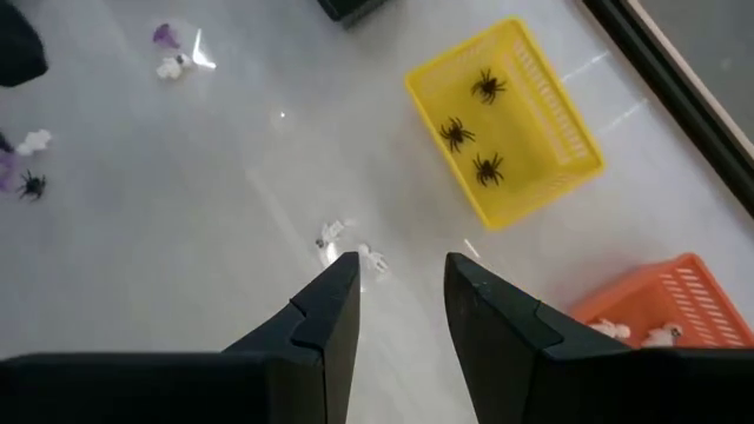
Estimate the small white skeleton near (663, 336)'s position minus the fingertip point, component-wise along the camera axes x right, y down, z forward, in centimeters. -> (25.3, 9.5, 23.8)
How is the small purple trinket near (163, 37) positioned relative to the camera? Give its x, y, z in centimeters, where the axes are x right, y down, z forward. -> (-22.0, -18.2, 40.1)
